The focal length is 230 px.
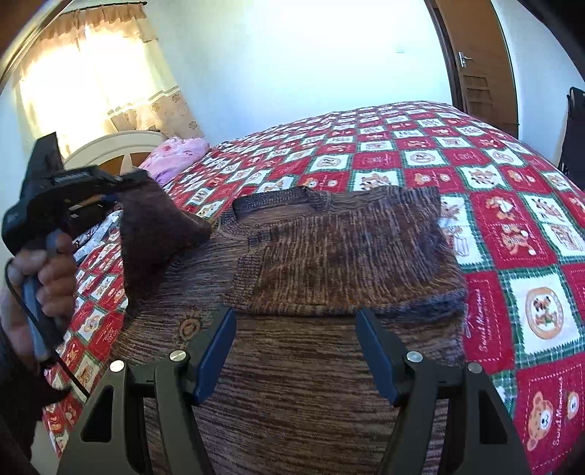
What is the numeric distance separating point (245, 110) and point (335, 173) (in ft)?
7.325

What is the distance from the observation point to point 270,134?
1.043 m

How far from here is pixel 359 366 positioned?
139 millimetres

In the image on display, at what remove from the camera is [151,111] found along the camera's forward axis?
4.355 feet

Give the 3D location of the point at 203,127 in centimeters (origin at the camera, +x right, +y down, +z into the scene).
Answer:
(-97.9, -132.2, 199.1)

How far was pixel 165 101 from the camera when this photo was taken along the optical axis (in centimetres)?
138.6

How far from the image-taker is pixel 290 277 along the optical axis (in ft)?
0.736

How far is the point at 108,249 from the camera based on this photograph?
0.600 metres

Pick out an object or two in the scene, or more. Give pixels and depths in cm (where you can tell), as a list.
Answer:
- brown knit sweater [293, 384]: 14.3 cm
- headboard [110, 153]
- sleeve [153, 241]
- ribbed collar [270, 199]: 37.1 cm

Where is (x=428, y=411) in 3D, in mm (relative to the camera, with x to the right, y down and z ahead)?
(38, 46, 43)

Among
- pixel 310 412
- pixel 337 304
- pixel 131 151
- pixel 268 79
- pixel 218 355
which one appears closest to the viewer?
pixel 218 355

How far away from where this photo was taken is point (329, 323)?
172 millimetres

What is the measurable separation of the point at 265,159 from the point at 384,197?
48.5cm

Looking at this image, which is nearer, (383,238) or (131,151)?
(383,238)

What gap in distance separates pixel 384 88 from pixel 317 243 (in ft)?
7.099

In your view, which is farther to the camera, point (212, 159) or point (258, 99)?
point (258, 99)

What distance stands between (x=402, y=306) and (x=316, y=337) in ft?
0.233

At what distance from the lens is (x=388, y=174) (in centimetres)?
34.1
